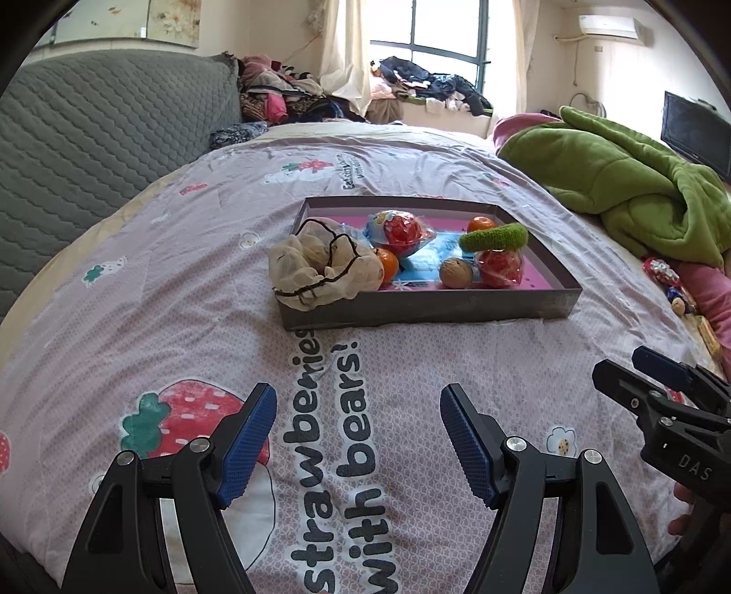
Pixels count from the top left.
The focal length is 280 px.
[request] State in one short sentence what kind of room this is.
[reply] This is a bedroom.
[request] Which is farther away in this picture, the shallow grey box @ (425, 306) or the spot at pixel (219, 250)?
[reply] the spot at pixel (219, 250)
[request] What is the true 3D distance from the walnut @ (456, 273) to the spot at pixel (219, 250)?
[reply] 28.8 centimetres
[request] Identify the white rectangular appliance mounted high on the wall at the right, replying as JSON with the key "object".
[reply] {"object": "air conditioner"}
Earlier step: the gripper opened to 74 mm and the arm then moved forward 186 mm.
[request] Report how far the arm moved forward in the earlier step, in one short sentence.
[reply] The arm moved forward 186 mm.
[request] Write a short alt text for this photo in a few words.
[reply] Robot grippers facing a tray of assorted items
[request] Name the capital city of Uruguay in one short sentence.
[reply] The capital of Uruguay is Montevideo.
